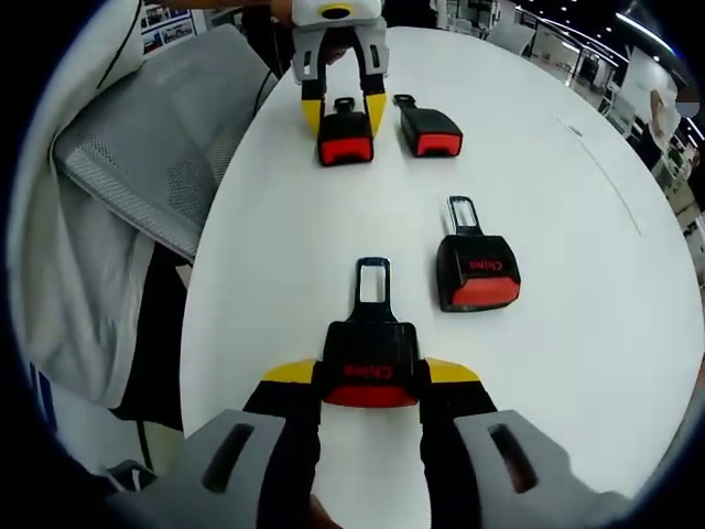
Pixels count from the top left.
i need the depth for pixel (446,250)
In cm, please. 14.2 cm
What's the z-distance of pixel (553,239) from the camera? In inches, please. 6.8 in
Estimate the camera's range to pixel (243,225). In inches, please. 7.4 in
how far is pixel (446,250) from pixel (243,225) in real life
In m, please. 0.167 m
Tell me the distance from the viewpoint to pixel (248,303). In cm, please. 15.4 cm
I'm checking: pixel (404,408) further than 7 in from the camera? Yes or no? no
